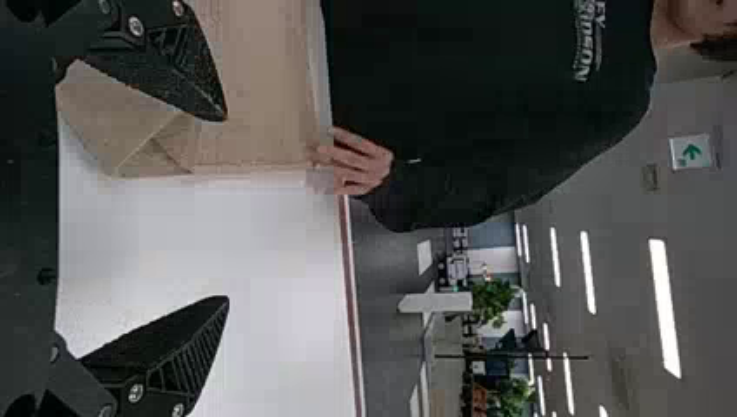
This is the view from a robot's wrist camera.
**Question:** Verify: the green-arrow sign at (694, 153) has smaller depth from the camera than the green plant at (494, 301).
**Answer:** yep

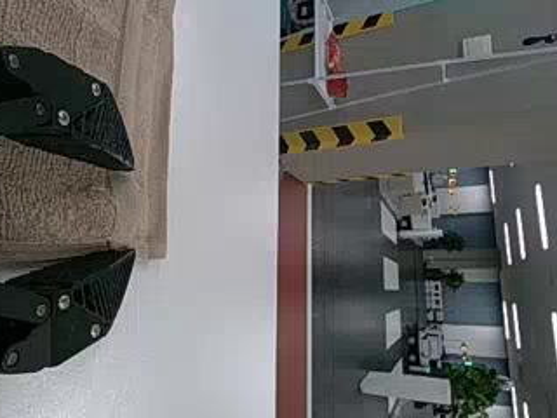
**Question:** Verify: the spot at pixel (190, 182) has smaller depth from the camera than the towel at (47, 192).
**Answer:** nope

